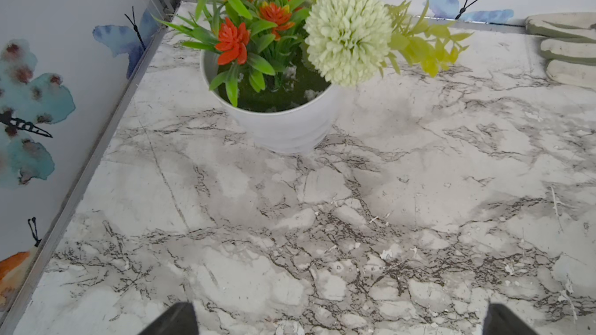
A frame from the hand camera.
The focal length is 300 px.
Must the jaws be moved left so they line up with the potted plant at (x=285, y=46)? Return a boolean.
true
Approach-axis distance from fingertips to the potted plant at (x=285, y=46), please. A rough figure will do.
~7 in
